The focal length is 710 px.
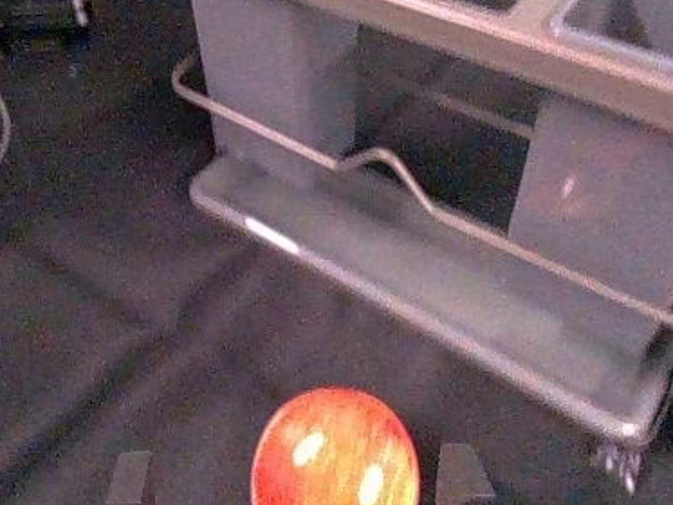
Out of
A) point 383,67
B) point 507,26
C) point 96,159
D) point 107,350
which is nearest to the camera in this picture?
point 507,26

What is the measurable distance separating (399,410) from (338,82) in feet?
0.47

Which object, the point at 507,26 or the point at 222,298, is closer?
the point at 507,26

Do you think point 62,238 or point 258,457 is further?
point 62,238

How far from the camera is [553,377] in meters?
0.31

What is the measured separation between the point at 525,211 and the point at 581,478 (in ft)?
0.36

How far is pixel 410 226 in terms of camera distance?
1.188 feet

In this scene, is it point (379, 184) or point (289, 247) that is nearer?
point (289, 247)

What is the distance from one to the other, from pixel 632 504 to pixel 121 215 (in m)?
0.27

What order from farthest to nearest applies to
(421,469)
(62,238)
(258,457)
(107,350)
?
(62,238) → (107,350) → (421,469) → (258,457)

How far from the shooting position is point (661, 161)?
0.22 m

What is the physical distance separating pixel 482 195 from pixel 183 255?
16.2 cm

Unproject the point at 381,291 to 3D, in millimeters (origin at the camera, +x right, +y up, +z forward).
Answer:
(20, -17, 331)

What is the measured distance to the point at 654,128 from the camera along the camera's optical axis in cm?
21.0

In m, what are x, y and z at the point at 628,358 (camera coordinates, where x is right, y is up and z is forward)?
(0.119, -0.043, 0.313)

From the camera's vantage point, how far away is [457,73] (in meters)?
0.46

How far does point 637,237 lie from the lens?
9.47 inches

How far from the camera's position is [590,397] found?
302 mm

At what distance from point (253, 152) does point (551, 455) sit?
0.18 m

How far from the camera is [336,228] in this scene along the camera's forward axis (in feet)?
1.19

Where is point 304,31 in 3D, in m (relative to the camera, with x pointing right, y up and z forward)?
(-0.013, 0.085, 0.268)

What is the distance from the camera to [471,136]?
0.42 m

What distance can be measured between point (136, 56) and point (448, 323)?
0.28m
